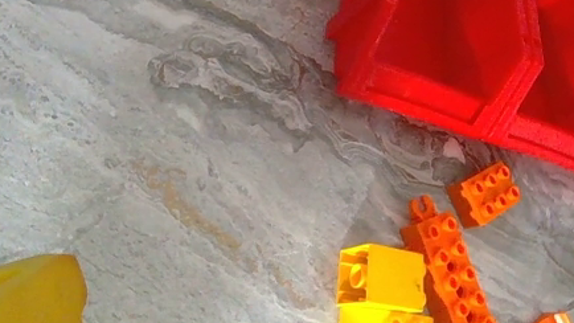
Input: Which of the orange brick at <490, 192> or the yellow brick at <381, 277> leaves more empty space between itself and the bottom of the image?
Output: the orange brick
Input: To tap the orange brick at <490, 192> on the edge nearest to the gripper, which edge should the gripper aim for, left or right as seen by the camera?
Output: left
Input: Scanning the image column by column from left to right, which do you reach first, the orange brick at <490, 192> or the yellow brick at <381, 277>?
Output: the yellow brick
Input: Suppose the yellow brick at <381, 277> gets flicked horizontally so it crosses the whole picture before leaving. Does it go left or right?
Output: left
